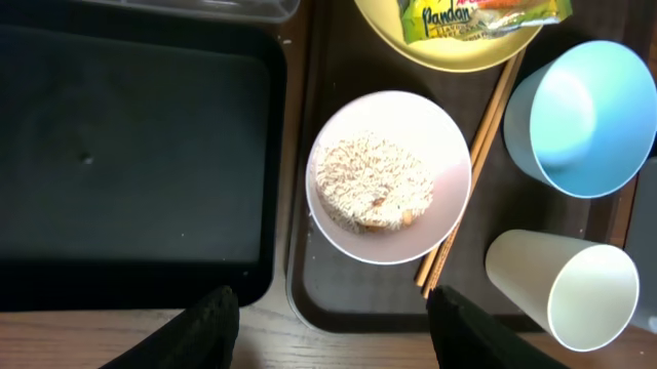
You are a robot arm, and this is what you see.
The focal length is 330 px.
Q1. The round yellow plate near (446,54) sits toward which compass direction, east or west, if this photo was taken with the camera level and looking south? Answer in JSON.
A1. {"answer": "west"}

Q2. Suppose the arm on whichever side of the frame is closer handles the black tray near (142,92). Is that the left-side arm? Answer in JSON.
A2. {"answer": "yes"}

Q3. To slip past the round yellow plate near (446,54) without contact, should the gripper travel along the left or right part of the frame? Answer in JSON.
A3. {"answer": "left"}

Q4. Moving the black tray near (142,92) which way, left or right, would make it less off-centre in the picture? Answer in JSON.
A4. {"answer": "right"}

